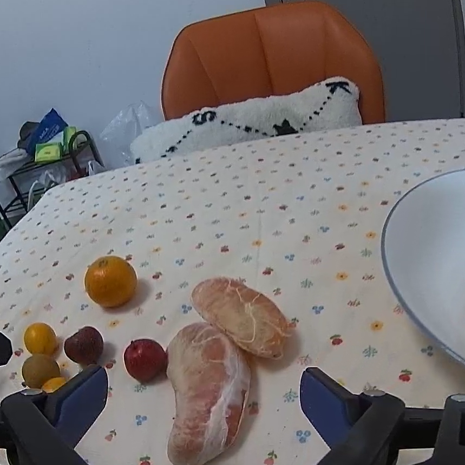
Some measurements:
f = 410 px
Q1. Is a rightward move in the image the correct choice for getting from the orange at pixel x=39, y=339 to the round fruit at pixel x=111, y=278?
A1. Yes

Q2. Between the orange at pixel x=39, y=339 and the image centre, which has the larger pixel x-coordinate, the centre or the object?
A2. The centre

Q3. From which side of the photo should a sideways-moving cover start so that the peeled segment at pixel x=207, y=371 stays visible longer than the round fruit at pixel x=111, y=278, right or left?
A3. Left

